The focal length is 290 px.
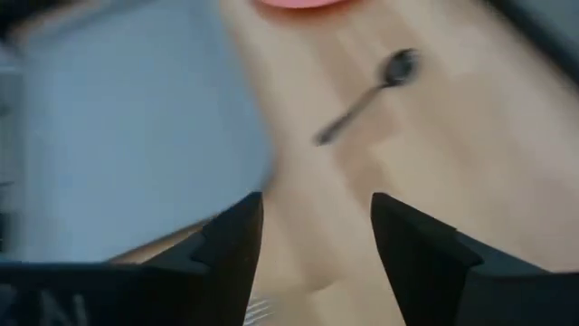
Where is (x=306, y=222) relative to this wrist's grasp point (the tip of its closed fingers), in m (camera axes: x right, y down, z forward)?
(0.009, 0.048, 0.231)

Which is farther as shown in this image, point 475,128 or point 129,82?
point 129,82

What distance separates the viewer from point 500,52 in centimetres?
37.6

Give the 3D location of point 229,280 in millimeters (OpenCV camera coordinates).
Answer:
(-14, 28, 70)

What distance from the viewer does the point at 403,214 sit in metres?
0.090

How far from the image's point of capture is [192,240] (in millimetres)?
71

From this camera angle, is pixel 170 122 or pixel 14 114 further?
pixel 14 114

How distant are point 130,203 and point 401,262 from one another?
383 millimetres

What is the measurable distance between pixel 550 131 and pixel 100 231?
55.6 centimetres

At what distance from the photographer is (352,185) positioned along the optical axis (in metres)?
0.346

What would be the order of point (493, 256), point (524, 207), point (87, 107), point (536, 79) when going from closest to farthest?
1. point (493, 256)
2. point (524, 207)
3. point (536, 79)
4. point (87, 107)

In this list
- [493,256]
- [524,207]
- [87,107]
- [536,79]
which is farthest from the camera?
[87,107]

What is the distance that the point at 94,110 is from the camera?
44.8cm

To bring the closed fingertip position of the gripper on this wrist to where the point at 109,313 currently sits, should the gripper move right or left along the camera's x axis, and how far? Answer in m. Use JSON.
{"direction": "left", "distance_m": 0.033}

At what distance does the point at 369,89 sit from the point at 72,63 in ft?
1.607

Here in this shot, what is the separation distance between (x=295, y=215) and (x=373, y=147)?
0.412 ft

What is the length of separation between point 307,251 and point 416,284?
262mm

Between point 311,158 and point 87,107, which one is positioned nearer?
point 311,158

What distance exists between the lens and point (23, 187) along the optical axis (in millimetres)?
416

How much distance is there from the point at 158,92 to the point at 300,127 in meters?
0.227

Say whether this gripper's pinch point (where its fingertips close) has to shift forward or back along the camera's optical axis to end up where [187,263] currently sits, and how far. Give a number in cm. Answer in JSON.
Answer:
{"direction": "back", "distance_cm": 4.8}

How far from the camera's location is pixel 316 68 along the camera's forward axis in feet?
1.350

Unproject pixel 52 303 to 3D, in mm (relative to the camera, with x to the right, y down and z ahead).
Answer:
(-28, 17, 35)

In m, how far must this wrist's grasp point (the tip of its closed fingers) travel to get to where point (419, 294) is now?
0.044

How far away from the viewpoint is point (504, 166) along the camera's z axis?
1.075 ft

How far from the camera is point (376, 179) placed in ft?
1.131

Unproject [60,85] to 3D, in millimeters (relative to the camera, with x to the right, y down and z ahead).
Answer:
(-378, -130, 480)
